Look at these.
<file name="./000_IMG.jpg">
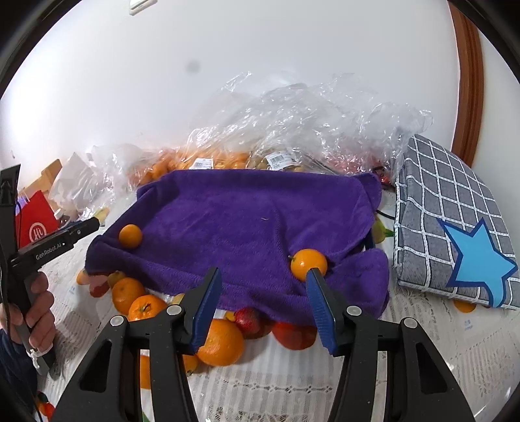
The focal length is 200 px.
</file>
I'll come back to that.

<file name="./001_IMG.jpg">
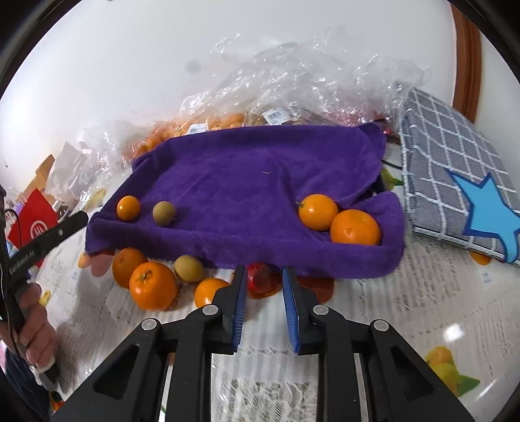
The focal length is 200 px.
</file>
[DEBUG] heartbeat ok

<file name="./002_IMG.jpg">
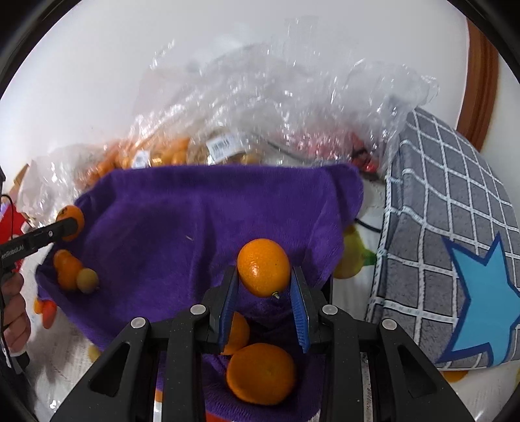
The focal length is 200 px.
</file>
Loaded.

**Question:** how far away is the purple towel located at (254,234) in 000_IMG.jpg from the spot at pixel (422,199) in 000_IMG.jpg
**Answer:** About 0.239 metres.

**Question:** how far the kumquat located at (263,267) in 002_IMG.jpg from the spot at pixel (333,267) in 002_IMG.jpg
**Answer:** Straight line: 0.046 metres.

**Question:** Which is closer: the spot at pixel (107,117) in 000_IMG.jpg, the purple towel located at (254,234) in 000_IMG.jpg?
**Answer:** Going with the purple towel located at (254,234) in 000_IMG.jpg.

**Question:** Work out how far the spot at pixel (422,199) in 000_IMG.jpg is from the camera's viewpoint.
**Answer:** I'd estimate 0.215 metres.

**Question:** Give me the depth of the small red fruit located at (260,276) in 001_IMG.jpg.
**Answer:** Somewhere near 0.138 metres.

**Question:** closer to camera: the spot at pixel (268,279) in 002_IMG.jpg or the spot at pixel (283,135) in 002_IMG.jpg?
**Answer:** The spot at pixel (268,279) in 002_IMG.jpg, by the look of it.

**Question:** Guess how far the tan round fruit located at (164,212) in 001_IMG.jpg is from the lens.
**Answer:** The tan round fruit located at (164,212) in 001_IMG.jpg sits about 0.199 metres away.

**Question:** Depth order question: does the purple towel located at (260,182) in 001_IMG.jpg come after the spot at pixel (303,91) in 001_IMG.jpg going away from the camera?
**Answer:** No

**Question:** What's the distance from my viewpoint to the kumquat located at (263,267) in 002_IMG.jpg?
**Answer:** It's 0.107 metres away.

